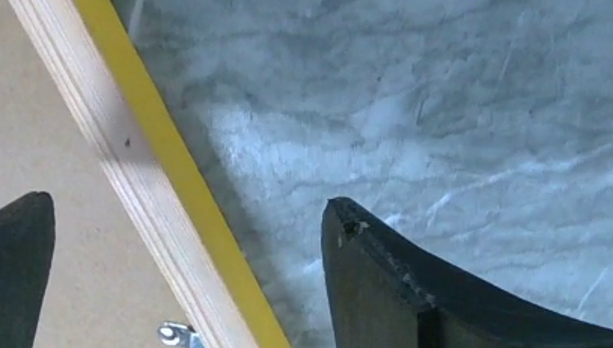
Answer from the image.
How much distance separates the camera from point [600, 240]? Report lengths in inches. Leave out the unit.
7.3
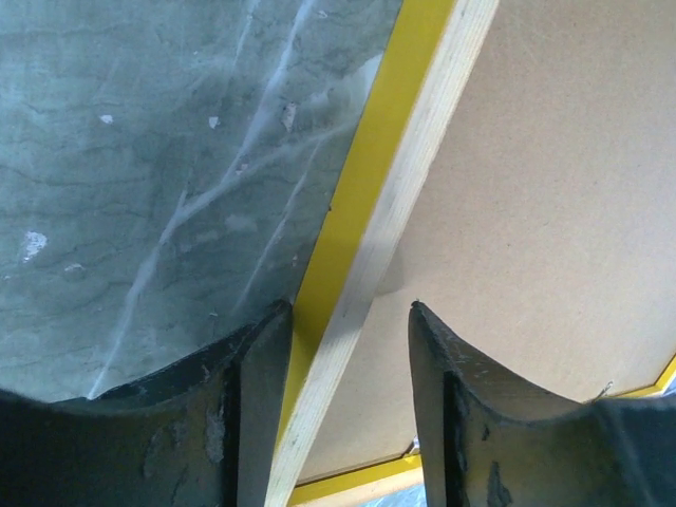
How much distance separates the camera from point [236, 245]? Report lengths in inches. Leave out the unit.
5.2
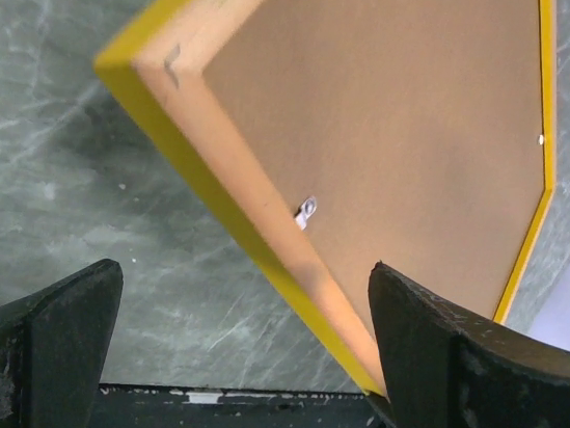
How much distance separates the camera from point [399, 329]? Report lengths in inches. Leave out the unit.
4.6
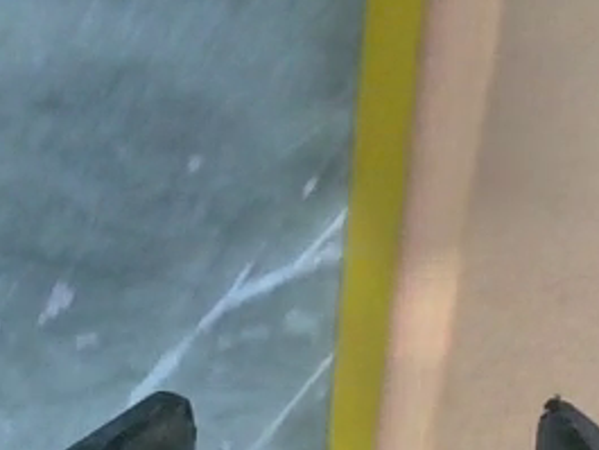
How much distance separates the camera from point [403, 399]? Report lengths in inches. Leave out the unit.
8.0
